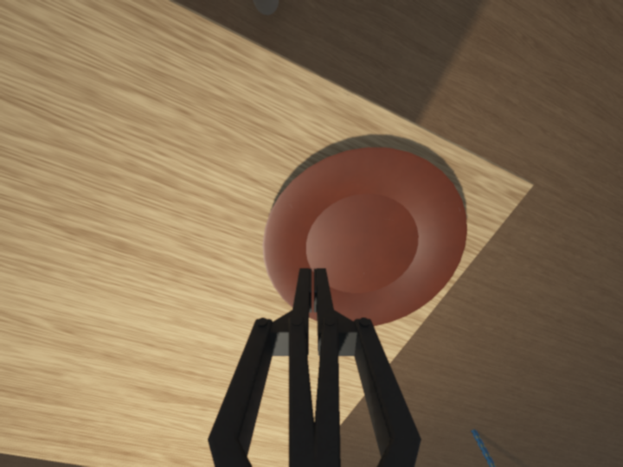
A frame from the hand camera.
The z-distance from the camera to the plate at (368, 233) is 32.5 centimeters.
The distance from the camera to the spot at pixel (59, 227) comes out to 31.5 centimeters.
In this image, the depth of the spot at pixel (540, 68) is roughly 100.9 centimeters.
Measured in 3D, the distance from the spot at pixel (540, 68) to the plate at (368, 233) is 127.8 centimeters.
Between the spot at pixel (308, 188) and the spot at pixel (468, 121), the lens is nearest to the spot at pixel (308, 188).
